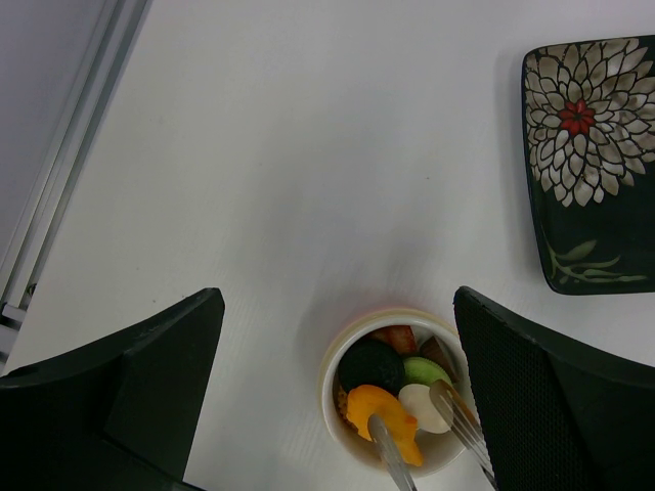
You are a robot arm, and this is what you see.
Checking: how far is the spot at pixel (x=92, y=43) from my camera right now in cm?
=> 34.0 cm
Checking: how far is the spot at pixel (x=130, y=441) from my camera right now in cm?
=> 8.7 cm
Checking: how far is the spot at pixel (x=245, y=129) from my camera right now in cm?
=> 33.0 cm
